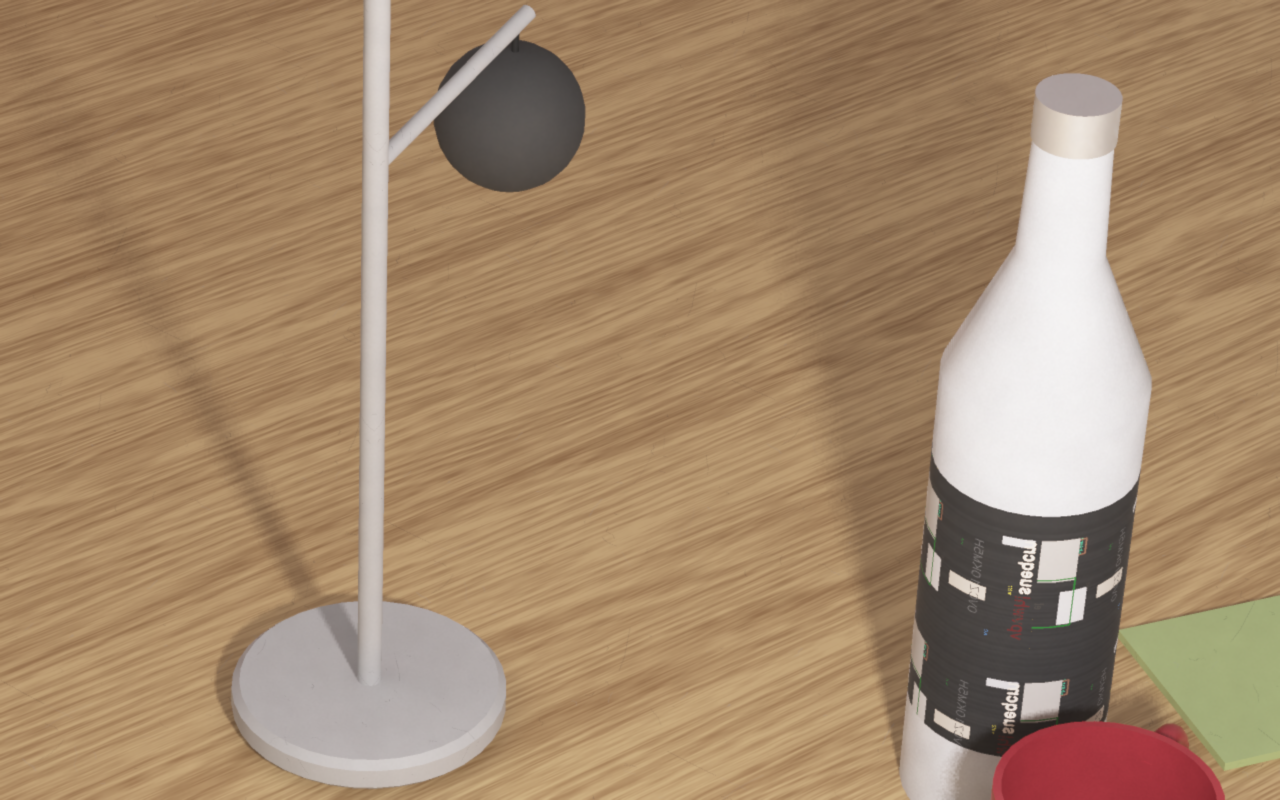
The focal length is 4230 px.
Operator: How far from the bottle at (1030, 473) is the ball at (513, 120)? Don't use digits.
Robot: Twenty-three centimetres.
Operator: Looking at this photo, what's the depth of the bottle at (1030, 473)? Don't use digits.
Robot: One hundred fifty centimetres.
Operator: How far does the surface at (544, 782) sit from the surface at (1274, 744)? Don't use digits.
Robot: Twenty-eight centimetres.
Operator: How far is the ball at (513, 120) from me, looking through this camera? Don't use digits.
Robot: One hundred fifty-five centimetres.
